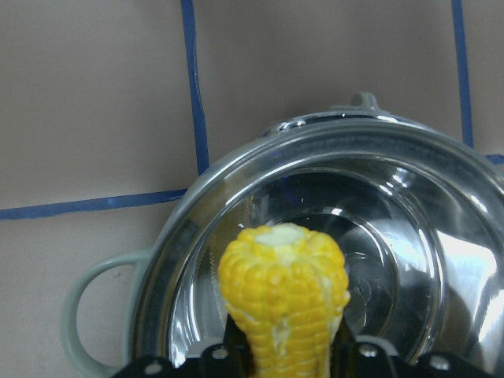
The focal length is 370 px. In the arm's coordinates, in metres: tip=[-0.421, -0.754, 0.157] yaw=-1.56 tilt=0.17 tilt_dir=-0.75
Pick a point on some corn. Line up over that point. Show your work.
Corn: at (283, 292)
Going straight down, the gripper lands at: (282, 321)
Error right in the image ≈ -0.006 m
Error up in the image ≈ 0.022 m
Image right, in the arm's axes = (cos(yaw), sin(yaw)) = (cos(-1.56), sin(-1.56)) = (0.011, -1.000)
Image up, in the arm's axes = (-sin(yaw), cos(yaw)) = (1.000, 0.011)
Move = error right × image right + error up × image up = -0.006 × (0.011, -1.000) + 0.022 × (1.000, 0.011) = (0.022, 0.006) m
Goal = tip + move = (-0.421, -0.754) + (0.022, 0.006) = (-0.399, -0.748) m
Length of the move = √(0.022² + 0.006²) = 0.023 m
Lined up before moving (within 0.02 m)? 0.023 ≥ 0.02, so no
